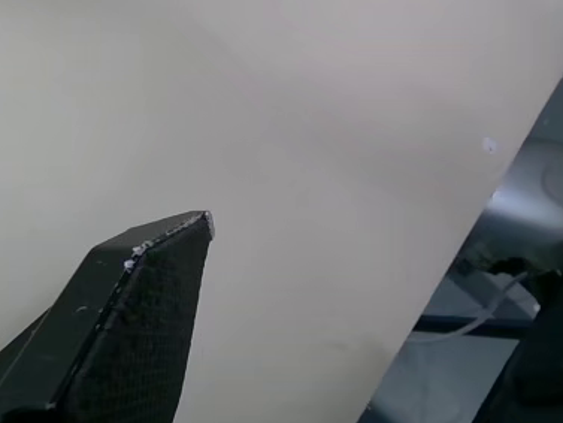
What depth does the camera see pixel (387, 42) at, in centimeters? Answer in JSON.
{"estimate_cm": 16.7}
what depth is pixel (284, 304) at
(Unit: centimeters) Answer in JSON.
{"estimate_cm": 12.8}
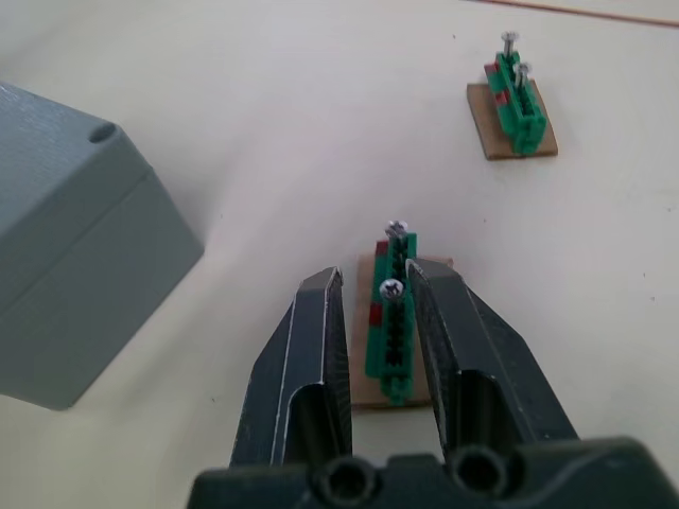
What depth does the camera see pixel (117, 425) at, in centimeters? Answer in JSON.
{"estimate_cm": 11.5}
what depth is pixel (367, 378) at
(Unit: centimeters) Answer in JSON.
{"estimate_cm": 11.7}
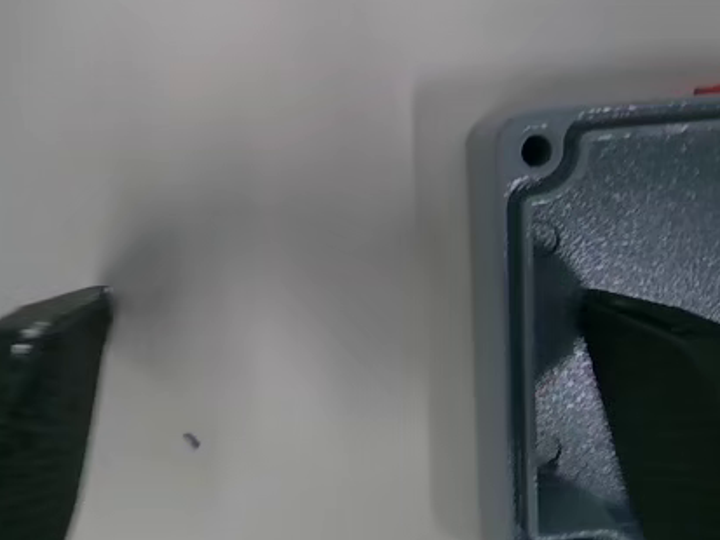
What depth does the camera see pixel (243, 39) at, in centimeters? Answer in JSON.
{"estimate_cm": 9.9}
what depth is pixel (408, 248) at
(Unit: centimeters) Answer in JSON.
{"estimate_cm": 10.7}
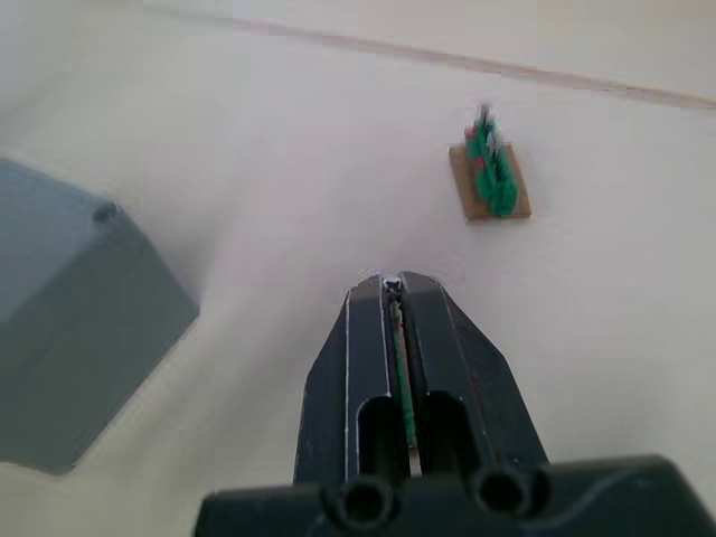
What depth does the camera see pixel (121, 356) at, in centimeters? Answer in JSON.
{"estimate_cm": 14.1}
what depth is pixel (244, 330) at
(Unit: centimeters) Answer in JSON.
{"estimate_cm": 15.3}
